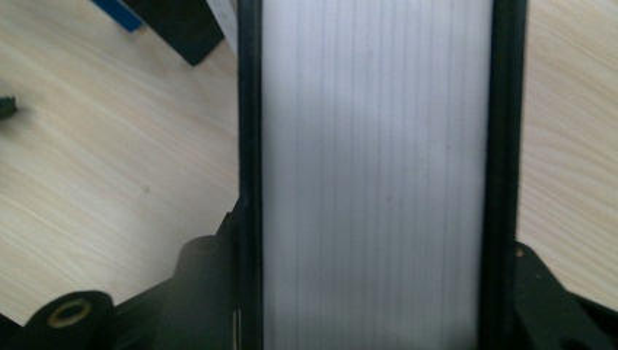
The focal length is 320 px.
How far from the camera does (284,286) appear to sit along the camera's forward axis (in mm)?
62

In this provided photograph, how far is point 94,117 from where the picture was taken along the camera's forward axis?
256 mm

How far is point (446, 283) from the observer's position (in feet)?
0.195

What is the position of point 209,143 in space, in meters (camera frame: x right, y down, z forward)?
(-0.080, -0.025, 0.257)

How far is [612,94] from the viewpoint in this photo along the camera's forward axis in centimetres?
25.9

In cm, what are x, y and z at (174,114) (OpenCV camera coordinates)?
(-10.9, -4.9, 25.6)

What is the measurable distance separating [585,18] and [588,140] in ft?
0.326

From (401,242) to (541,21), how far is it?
11.64 inches

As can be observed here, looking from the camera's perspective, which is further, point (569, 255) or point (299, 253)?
point (569, 255)

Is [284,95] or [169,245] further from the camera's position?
[169,245]

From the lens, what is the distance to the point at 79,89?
25.5cm

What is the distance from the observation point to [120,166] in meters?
0.257

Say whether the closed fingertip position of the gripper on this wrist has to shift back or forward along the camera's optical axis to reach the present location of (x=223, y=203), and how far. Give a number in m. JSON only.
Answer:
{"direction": "forward", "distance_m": 0.146}

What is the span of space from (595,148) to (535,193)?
61 millimetres

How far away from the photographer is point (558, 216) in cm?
26.2

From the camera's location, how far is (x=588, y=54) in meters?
0.257

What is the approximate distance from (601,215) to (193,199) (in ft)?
1.110

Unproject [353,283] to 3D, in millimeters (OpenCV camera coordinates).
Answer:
(9, 21, 61)

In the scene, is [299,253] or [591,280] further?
[591,280]

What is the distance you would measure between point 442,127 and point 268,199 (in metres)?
0.034

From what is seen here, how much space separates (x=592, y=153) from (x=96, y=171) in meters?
0.408

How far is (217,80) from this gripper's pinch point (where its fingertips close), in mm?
184

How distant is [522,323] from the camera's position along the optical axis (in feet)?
0.180

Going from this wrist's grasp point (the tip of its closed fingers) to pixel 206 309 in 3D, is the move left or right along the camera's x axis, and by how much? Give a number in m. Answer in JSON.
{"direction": "left", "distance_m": 0.027}

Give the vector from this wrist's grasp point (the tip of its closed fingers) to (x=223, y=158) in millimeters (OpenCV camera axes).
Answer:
(-78, -20, 145)
